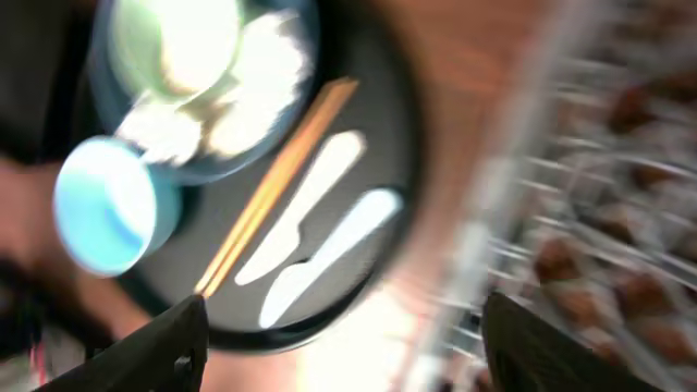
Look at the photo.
> To center the gripper on the light blue cup @ (117, 201), go left or right?
left
> How far should I advance the hand so its fingertips are level with the light blue cup @ (117, 201)? In inches, please. A rough figure will do.
10
